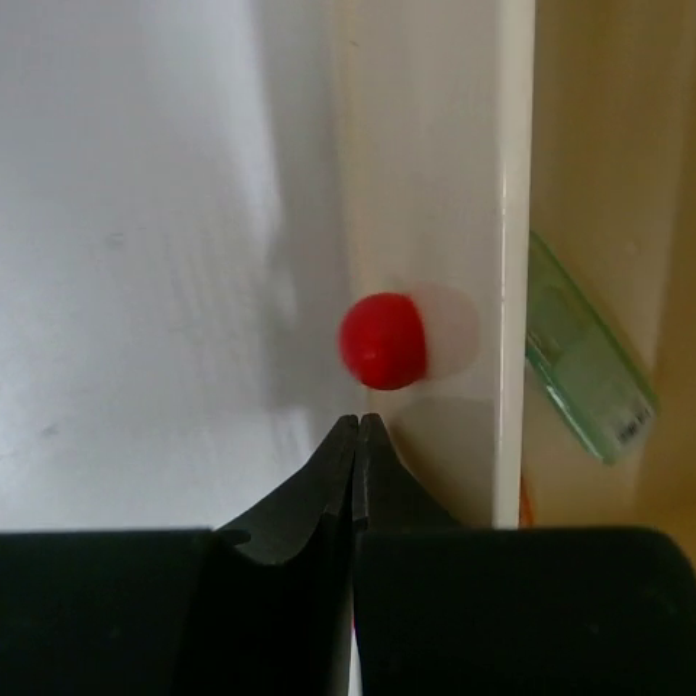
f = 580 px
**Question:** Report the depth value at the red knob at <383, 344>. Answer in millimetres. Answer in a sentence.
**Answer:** From where the picture was taken, the red knob at <383, 344> is about 108 mm away.

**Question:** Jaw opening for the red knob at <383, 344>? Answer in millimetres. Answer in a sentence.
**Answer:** The real width of the red knob at <383, 344> is roughly 17 mm.

